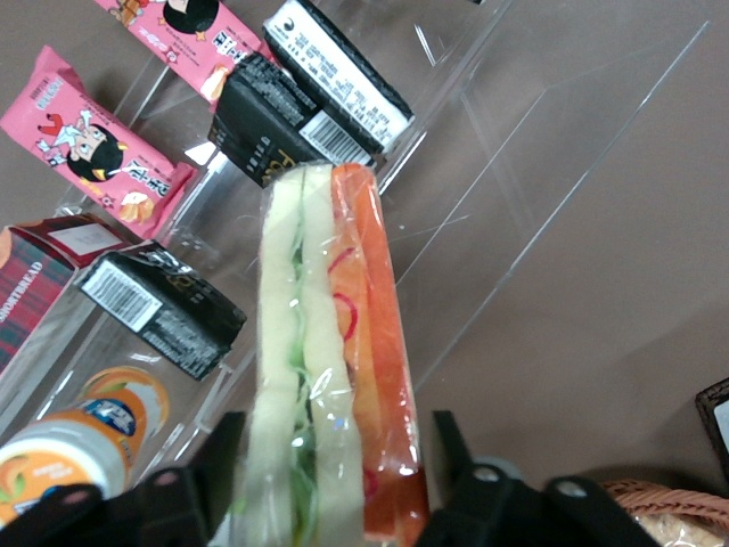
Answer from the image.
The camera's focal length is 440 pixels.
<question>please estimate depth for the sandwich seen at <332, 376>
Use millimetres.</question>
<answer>134</answer>
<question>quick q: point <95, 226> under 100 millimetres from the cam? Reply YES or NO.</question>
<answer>NO.</answer>
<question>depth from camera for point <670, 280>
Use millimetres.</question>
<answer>373</answer>
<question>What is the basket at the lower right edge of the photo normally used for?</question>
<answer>Holding or carrying items</answer>
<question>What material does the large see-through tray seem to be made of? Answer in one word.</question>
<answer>Plastic</answer>
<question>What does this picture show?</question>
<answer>A gripper is at a wrapped sandwich, with pink and black snack packets, a tartan box and an orange-and-white bottle around a clear tray.</answer>
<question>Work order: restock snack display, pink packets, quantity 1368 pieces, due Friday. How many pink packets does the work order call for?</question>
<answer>The work order calls for 1368 pieces.</answer>
